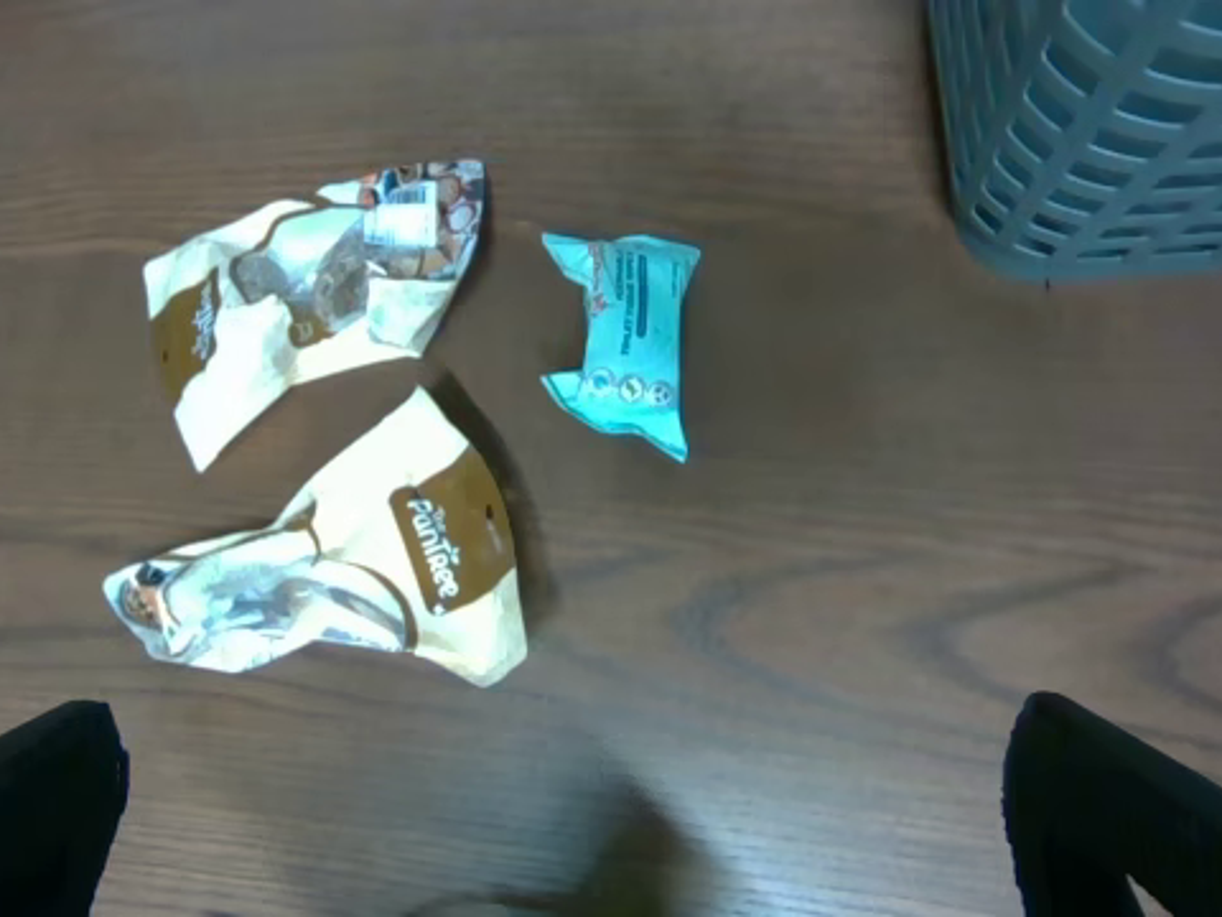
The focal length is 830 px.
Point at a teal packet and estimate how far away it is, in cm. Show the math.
Pixel: (622, 393)
Endpoints: (609, 435), (621, 239)
Apparent span = sqrt((621 - 609)^2 + (435 - 239)^2) = 196 px
True span: about 10.5 cm
Depth = focal length * true span / apparent span = 830 * 10.5 / 196 = 44.5 cm
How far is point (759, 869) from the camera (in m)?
0.383
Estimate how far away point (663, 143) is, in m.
0.483
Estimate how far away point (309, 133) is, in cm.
53.2
